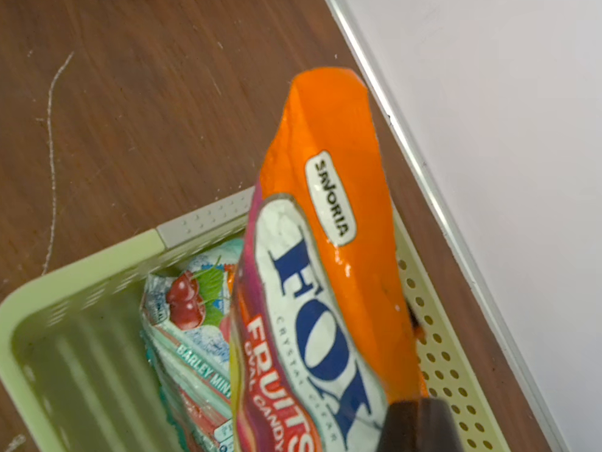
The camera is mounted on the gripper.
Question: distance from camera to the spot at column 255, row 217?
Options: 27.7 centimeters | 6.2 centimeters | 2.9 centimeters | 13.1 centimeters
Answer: 13.1 centimeters

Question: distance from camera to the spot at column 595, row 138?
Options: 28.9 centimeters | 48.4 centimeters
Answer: 28.9 centimeters

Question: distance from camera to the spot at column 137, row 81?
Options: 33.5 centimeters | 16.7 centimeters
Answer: 33.5 centimeters

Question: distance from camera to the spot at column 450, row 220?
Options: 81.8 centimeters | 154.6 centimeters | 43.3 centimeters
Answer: 43.3 centimeters

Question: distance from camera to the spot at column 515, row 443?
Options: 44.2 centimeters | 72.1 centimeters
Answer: 44.2 centimeters

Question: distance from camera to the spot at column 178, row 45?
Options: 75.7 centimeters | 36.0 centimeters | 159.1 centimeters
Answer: 36.0 centimeters

